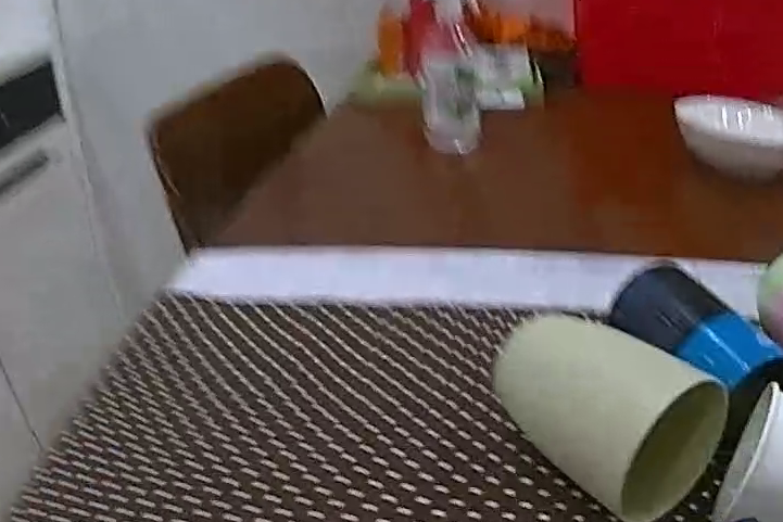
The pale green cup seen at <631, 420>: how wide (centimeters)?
About 7.4 centimeters, judging by the image.
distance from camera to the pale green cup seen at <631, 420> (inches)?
The camera is 11.1 inches from the pale green cup seen at <631, 420>.
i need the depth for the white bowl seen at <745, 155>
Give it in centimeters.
66.6 centimeters from the camera.
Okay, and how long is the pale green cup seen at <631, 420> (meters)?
Roughly 0.125 meters at its longest.
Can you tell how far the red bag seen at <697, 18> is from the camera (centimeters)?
Roughly 93.0 centimeters.
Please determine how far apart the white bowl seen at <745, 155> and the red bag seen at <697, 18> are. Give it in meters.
They're about 0.418 meters apart.
